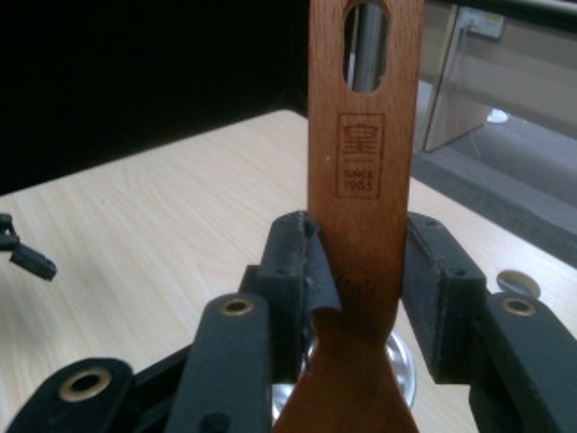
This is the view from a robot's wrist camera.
- What's the distance from my viewpoint to the spatula at x=365, y=163 (centimetres)?
- Relative to the camera, the spatula at x=365, y=163 sits at a depth of 9.3 cm.
- What's the distance from my viewpoint to point x=0, y=222 (centimetres)?
- Relative to the camera, point x=0, y=222 sits at a depth of 37.6 cm.
- What's the distance from my viewpoint to point x=258, y=237 (centimetres)?
- Relative to the camera, point x=258, y=237 sits at a depth of 50.9 cm.
- What's the distance from my viewpoint to point x=527, y=313 (centimetres)?
- Relative to the camera, point x=527, y=313 sits at a depth of 6.5 cm.
- What's the distance from my viewpoint to point x=538, y=230 (centimetres)?
- Relative to the camera, point x=538, y=230 sits at a depth of 145.7 cm.
- What's the distance from my viewpoint to point x=231, y=109 (centimetres)?
- Relative to the camera, point x=231, y=109 sits at a depth of 123.6 cm.
- What's the distance to point x=561, y=224 from the camera position (centimetres)?
- In this image, the depth of point x=561, y=224 is roughly 148.0 cm.
- How far from the camera would you say point x=567, y=215 is (centimetres)?
- The depth at point x=567, y=215 is 152.5 cm.
